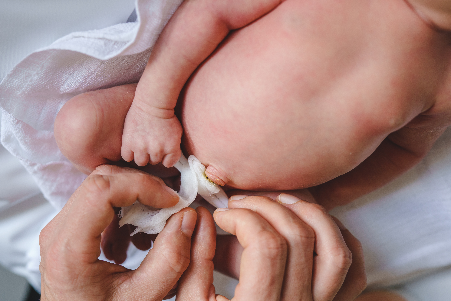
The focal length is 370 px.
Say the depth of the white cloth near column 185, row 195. The white cloth near column 185, row 195 sits about 8.2 in away.
